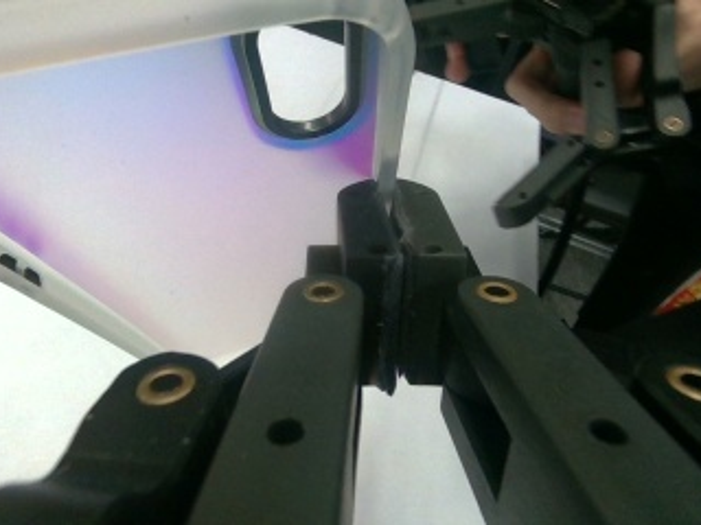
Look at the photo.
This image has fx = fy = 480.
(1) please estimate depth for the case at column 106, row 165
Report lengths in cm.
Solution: 11.3 centimeters
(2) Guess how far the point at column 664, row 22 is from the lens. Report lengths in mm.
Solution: 180 millimeters
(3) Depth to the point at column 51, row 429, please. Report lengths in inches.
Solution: 8.4 inches
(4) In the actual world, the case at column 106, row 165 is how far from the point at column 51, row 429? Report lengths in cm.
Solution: 16.2 centimeters
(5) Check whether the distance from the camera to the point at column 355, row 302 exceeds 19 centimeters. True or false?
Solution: false
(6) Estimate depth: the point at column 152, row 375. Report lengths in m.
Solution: 0.065 meters
